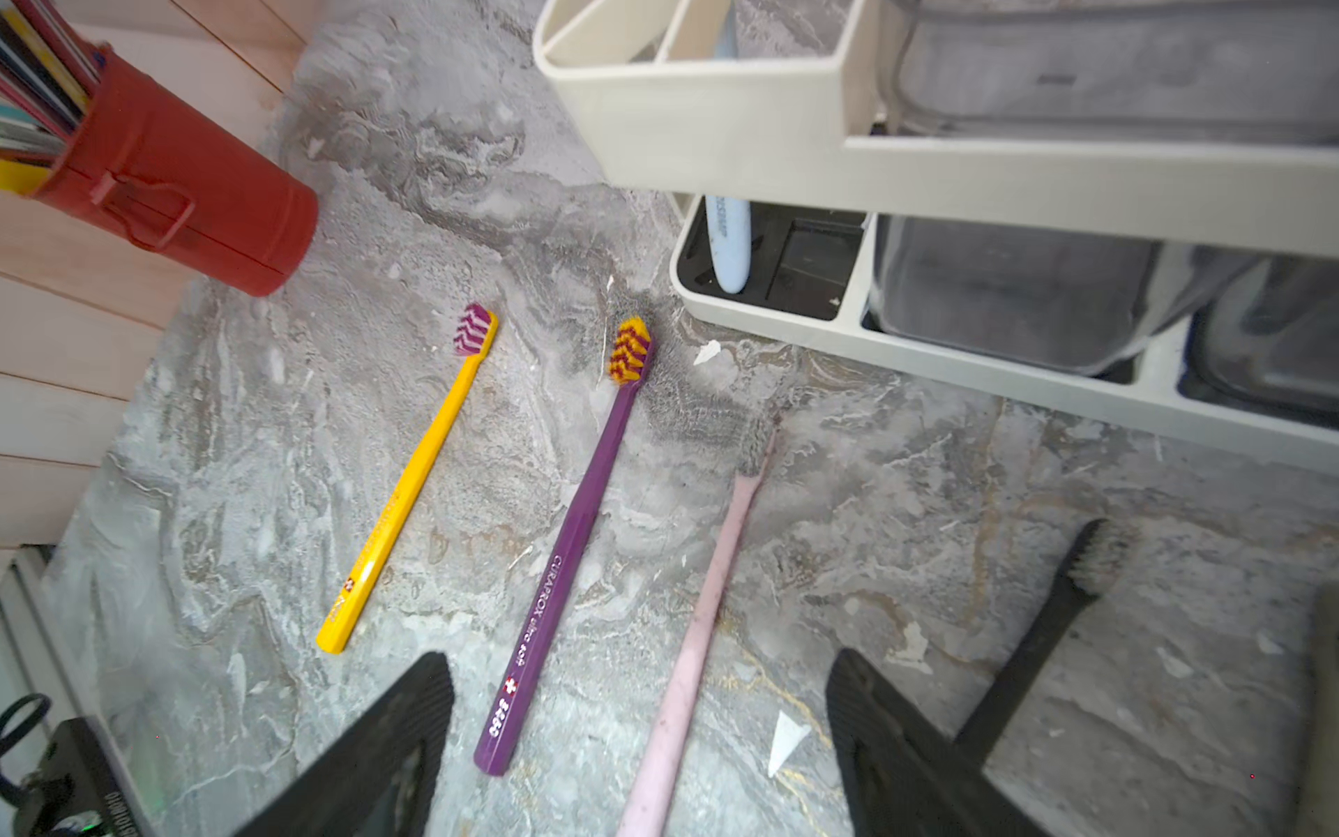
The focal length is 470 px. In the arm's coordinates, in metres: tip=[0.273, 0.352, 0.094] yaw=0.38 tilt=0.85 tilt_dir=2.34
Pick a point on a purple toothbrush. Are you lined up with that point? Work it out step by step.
Purple toothbrush: pixel (572, 537)
Where the gripper would land if lowered straight down: (737, 634)
Offset right in the image ≈ -0.065 m
Offset up in the image ≈ 0.032 m
Image right, in the arm's axes = (cos(yaw), sin(yaw)) = (cos(0.38), sin(0.38)) = (0.929, 0.371)
Image up, in the arm's axes = (-sin(yaw), cos(yaw)) = (-0.371, 0.929)
Move = offset right × image right + offset up × image up = -0.065 × (0.929, 0.371) + 0.032 × (-0.371, 0.929) = (-0.072, 0.006) m
Goal = tip + move = (0.273, 0.352) + (-0.072, 0.006) = (0.201, 0.358) m
Distance to move = √((-0.072)² + 0.006²) = 0.072 m
Lined up (within 0.02 m)? 0.072 ≥ 0.02, so no
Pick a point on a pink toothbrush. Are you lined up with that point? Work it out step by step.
Pink toothbrush: pixel (714, 572)
Where the gripper would land if lowered straight down: (737, 634)
Offset right in the image ≈ -0.006 m
Offset up in the image ≈ 0.020 m
Image right, in the arm's axes = (cos(yaw), sin(yaw)) = (cos(0.38), sin(0.38)) = (0.929, 0.371)
Image up, in the arm's axes = (-sin(yaw), cos(yaw)) = (-0.371, 0.929)
Move = offset right × image right + offset up × image up = -0.006 × (0.929, 0.371) + 0.020 × (-0.371, 0.929) = (-0.013, 0.016) m
Goal = tip + move = (0.273, 0.352) + (-0.013, 0.016) = (0.260, 0.368) m
Distance to move = √((-0.013)² + 0.016²) = 0.021 m
Lined up (within 0.02 m)? 0.021 ≥ 0.02, so no
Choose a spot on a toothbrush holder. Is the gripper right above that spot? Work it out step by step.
Toothbrush holder: pixel (724, 109)
Where the gripper would land if lowered straight down: (737, 634)
Offset right in the image ≈ 0.028 m, ignoring height (the point only appears left of the landing spot because of the viewpoint)
Offset up in the image ≈ 0.100 m
Image right, in the arm's axes = (cos(yaw), sin(yaw)) = (cos(0.38), sin(0.38)) = (0.929, 0.371)
Image up, in the arm's axes = (-sin(yaw), cos(yaw)) = (-0.371, 0.929)
Move = offset right × image right + offset up × image up = 0.028 × (0.929, 0.371) + 0.100 × (-0.371, 0.929) = (-0.011, 0.103) m
Goal = tip + move = (0.273, 0.352) + (-0.011, 0.103) = (0.262, 0.455) m
Distance to move = √((-0.011)² + 0.103²) = 0.104 m
Lined up (within 0.02 m)? 0.104 ≥ 0.02, so no
